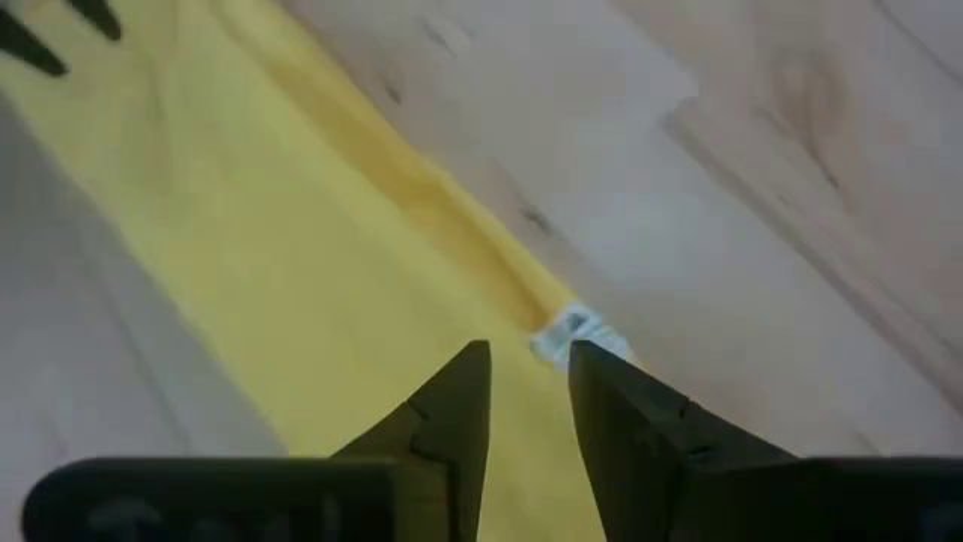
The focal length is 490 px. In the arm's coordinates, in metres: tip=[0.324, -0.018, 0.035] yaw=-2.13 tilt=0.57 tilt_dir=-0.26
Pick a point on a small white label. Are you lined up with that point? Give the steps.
Small white label: pixel (577, 324)
Spot straight below the gripper: (544, 359)
Offset right in the image ≈ 0.010 m
Offset up in the image ≈ 0.010 m
Image right, in the arm's axes = (cos(yaw), sin(yaw)) = (cos(-2.13), sin(-2.13)) = (-0.531, -0.848)
Image up, in the arm's axes = (-sin(yaw), cos(yaw)) = (0.848, -0.531)
Move = offset right × image right + offset up × image up = 0.010 × (-0.531, -0.848) + 0.010 × (0.848, -0.531) = (0.003, -0.014) m
New position = tip + move = (0.324, -0.018) + (0.003, -0.014) = (0.327, -0.032) m
Distance to move = √(0.003² + (-0.014)²) = 0.014 m
Lined up (within 0.02 m)? 0.014 < 0.02, so yes
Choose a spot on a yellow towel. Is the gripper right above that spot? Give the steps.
Yellow towel: pixel (336, 268)
Spot straight below the gripper: (544, 359)
Offset right in the image ≈ -0.073 m
Offset up in the image ≈ 0.031 m
Image right, in the arm's axes = (cos(yaw), sin(yaw)) = (cos(-2.13), sin(-2.13)) = (-0.531, -0.848)
Image up, in the arm's axes = (-sin(yaw), cos(yaw)) = (0.848, -0.531)
Move = offset right × image right + offset up × image up = -0.073 × (-0.531, -0.848) + 0.031 × (0.848, -0.531) = (0.065, 0.045) m
New position = tip + move = (0.324, -0.018) + (0.065, 0.045) = (0.389, 0.027) m
Distance to move = √(0.065² + 0.045²) = 0.079 m
Lined up (within 0.02 m)? 0.079 ≥ 0.02, so no
